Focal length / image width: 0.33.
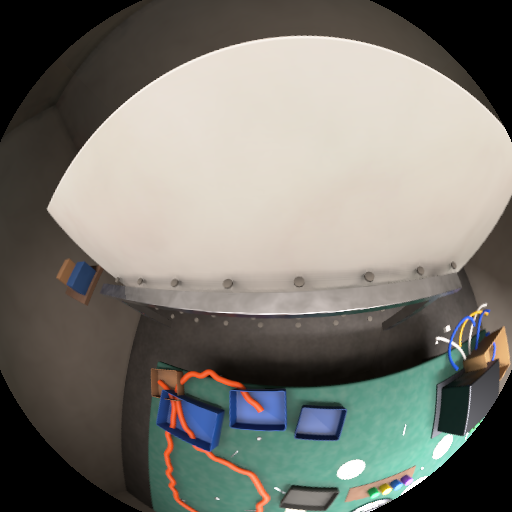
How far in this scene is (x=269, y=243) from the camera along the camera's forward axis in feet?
0.90

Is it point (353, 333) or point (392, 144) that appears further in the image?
point (353, 333)

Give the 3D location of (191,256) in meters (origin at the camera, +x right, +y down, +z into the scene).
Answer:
(-0.132, 0.001, 0.328)

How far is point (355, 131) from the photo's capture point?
11.8 centimetres

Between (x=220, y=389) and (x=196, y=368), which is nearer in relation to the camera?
(x=220, y=389)

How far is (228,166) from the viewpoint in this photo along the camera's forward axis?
17.3cm

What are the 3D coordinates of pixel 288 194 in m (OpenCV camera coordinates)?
(0.040, -0.076, 0.197)

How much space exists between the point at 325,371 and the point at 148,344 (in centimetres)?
188.1

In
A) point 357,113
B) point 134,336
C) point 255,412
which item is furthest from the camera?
point 134,336

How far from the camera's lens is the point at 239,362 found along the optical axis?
1.27 metres

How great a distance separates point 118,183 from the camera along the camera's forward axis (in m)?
0.18

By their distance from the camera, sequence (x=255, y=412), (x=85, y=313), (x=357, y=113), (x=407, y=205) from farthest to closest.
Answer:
(x=85, y=313) > (x=255, y=412) > (x=407, y=205) > (x=357, y=113)

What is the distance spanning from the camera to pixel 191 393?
57.7cm

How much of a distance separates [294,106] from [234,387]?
866 mm

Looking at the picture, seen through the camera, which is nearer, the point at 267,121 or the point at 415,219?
the point at 267,121

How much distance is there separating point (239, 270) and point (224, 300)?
3.02 inches

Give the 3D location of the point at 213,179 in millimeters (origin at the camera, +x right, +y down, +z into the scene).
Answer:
(-52, -93, 188)

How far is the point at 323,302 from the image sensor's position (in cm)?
30.7

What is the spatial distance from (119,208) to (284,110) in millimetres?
301

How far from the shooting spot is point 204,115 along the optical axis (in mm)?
123

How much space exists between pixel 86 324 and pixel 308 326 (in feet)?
7.25

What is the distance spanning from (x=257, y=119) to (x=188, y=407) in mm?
997

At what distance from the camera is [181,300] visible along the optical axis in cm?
38.3
